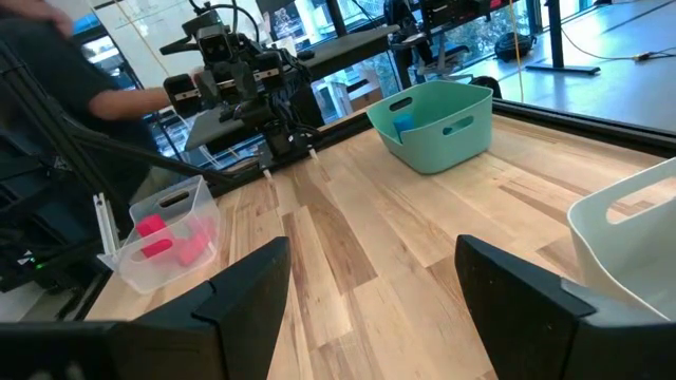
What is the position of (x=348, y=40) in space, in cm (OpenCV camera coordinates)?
(1.2, -57.0, 129.4)

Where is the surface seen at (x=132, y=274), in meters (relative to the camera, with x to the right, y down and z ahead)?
(-0.298, 0.118, 0.477)

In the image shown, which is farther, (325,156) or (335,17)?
(335,17)

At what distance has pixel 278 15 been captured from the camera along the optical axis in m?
1.385

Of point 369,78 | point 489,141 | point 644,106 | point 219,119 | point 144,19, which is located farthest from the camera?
point 369,78

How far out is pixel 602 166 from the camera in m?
0.379

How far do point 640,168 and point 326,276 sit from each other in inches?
13.85

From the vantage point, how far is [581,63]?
2973 mm

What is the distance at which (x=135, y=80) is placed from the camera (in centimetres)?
314.0

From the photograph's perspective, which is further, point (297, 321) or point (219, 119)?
point (219, 119)

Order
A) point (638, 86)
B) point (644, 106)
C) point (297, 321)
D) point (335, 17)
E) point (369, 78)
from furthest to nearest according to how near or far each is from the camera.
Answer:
point (369, 78)
point (638, 86)
point (644, 106)
point (335, 17)
point (297, 321)

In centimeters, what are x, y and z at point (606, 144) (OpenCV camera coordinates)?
(31.6, -5.6, 40.9)

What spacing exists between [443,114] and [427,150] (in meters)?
0.191

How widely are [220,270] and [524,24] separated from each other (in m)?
4.260

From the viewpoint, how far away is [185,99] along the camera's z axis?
600mm

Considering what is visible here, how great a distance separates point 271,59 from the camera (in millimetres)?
586

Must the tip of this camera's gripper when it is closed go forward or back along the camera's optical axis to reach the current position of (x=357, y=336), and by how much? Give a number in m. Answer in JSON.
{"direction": "forward", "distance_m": 0.192}

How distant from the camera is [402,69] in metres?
2.854

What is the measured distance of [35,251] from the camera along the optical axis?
74.1cm

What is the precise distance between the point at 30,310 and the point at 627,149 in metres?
3.862

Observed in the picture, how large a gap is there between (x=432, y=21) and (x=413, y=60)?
0.873m

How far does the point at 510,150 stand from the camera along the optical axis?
479 millimetres

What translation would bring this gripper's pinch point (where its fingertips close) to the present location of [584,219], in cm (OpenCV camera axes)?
(15.1, 0.1, 12.0)

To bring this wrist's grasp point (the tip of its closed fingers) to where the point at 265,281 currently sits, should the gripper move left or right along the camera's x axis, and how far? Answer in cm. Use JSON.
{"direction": "left", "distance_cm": 2.9}

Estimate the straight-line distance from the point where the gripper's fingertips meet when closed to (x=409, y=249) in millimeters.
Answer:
277

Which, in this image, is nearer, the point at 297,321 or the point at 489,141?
the point at 297,321

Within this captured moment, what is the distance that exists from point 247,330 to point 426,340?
0.782ft
